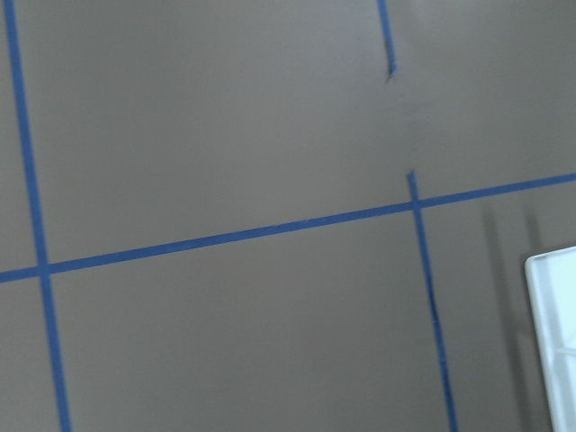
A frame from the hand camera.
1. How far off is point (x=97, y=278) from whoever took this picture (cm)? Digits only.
41.6
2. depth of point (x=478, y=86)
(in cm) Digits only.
52.0
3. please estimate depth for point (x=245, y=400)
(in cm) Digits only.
43.8
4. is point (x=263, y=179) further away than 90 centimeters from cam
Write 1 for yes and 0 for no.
0
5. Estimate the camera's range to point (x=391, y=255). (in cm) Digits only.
48.2
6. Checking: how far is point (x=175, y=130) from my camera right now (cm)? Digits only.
44.1
